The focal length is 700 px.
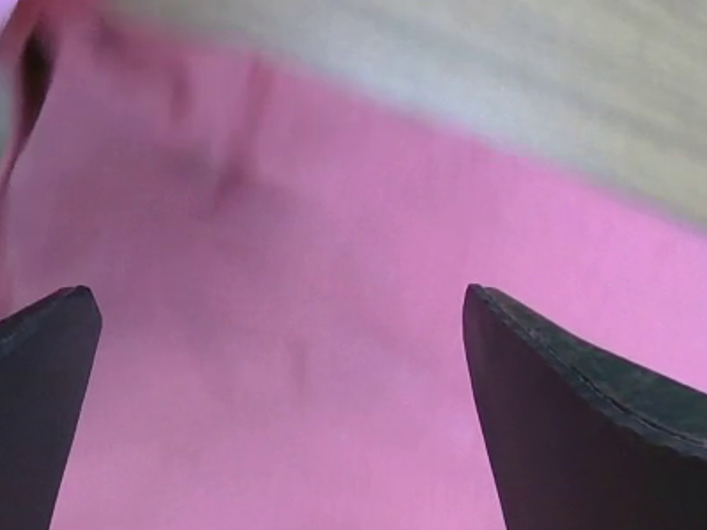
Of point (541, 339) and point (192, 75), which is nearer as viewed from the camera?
point (541, 339)

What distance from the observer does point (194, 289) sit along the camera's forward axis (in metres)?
0.204

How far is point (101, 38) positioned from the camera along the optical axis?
17.3cm

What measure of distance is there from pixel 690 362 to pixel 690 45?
126 mm

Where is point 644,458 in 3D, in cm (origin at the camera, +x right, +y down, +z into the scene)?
(3.0, 2.0, 7.6)

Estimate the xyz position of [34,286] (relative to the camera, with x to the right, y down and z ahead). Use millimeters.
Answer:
(-88, 6, 186)

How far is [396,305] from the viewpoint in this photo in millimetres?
231

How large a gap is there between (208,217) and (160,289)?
0.026 meters

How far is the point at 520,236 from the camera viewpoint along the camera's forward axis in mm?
241

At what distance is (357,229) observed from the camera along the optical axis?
217 millimetres

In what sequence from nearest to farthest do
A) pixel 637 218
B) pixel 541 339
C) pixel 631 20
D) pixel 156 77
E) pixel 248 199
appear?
pixel 541 339 < pixel 156 77 < pixel 248 199 < pixel 631 20 < pixel 637 218

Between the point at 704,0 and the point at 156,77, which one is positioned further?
the point at 704,0

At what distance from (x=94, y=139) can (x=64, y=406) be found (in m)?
0.080

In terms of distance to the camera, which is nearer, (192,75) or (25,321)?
(25,321)

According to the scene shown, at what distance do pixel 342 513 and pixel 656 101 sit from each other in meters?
0.181

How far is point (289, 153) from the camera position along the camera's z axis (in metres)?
0.201

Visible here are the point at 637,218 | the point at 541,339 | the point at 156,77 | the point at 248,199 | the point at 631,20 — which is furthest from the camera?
the point at 637,218

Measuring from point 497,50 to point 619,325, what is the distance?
0.118m

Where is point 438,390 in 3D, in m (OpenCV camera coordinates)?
(0.029, 0.044, 0.249)

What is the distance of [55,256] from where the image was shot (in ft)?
0.609

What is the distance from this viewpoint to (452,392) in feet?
0.824

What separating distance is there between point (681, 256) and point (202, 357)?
0.602 feet

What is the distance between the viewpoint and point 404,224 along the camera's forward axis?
0.731 feet
